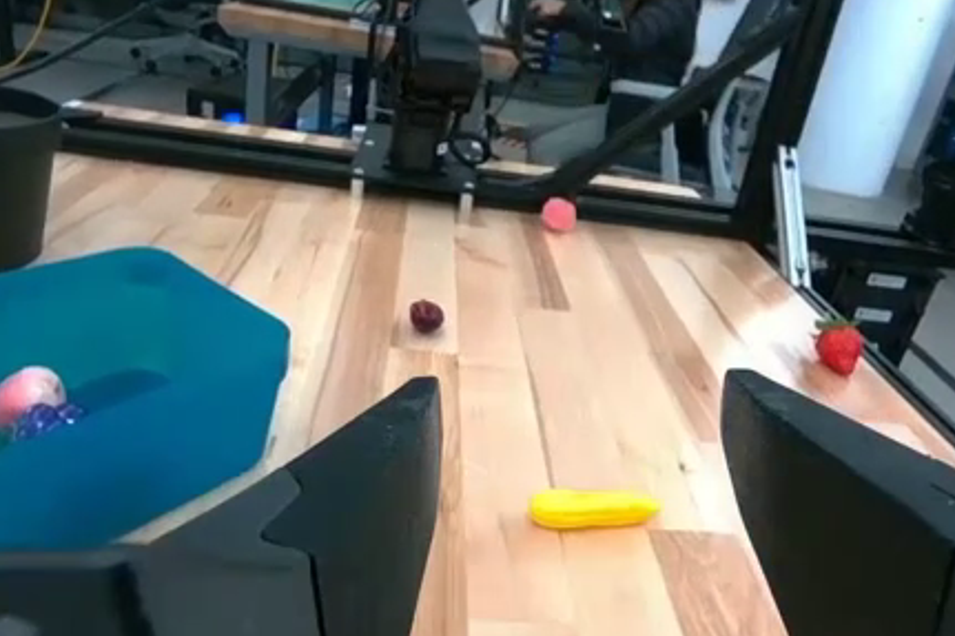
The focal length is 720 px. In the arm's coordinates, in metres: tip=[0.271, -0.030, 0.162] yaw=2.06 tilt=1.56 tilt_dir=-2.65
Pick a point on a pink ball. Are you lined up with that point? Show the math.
Pink ball: pixel (29, 386)
Where the gripper would land, going straight down: below the image
Offset right in the image ≈ -0.207 m
Offset up in the image ≈ 0.185 m
Image right, in the arm's axes = (cos(yaw), sin(yaw)) = (cos(2.06), sin(2.06)) = (-0.470, 0.883)
Image up, in the arm's axes = (-sin(yaw), cos(yaw)) = (-0.883, -0.470)
Move = offset right × image right + offset up × image up = -0.207 × (-0.470, 0.883) + 0.185 × (-0.883, -0.470) = (-0.066, -0.270) m
Target = tip + move = (0.271, -0.030) + (-0.066, -0.270) = (0.205, -0.300) m
Distance to move = √((-0.066)² + (-0.270)²) = 0.278 m
Lined up (within 0.02 m)? 0.278 ≥ 0.02, so no
